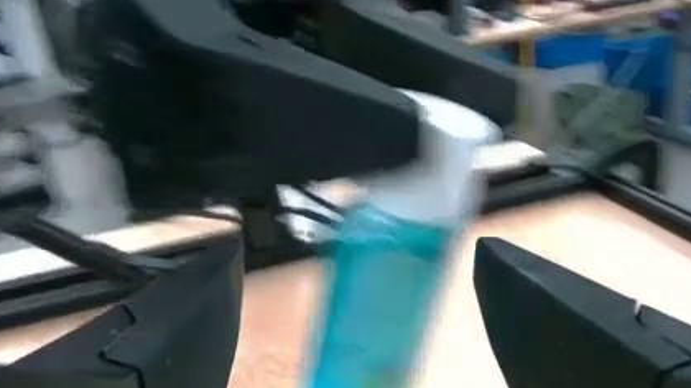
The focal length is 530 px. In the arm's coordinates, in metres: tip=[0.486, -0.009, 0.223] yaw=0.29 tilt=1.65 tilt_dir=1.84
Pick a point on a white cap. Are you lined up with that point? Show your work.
White cap: pixel (430, 191)
Going straight down, the gripper lands at: (358, 255)
Error right in the image ~ 0.016 m
Error up in the image ~ -0.006 m, after correcting for the viewing angle (in raw pixels, the point is above the landing spot)
Image right, in the arm's axes = (cos(yaw), sin(yaw)) = (cos(0.29), sin(0.29)) = (0.958, 0.286)
Image up, in the arm's axes = (-sin(yaw), cos(yaw)) = (-0.286, 0.958)
Move = error right * image right + error up * image up = 0.016 * (0.958, 0.286) + (-0.006) * (-0.286, 0.958) = (0.017, -0.001) m
Target = tip + move = (0.486, -0.009) + (0.017, -0.001) = (0.503, -0.010) m
Distance to move = sqrt(0.017**2 + (-0.001)**2) = 0.017 m
Lined up (within 0.02 m)? 0.017 < 0.02, so yes
